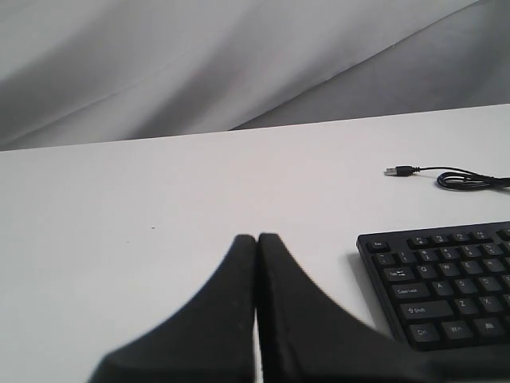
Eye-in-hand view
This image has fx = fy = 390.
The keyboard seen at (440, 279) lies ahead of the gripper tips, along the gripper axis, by 188 mm.
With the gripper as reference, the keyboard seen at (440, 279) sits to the right.
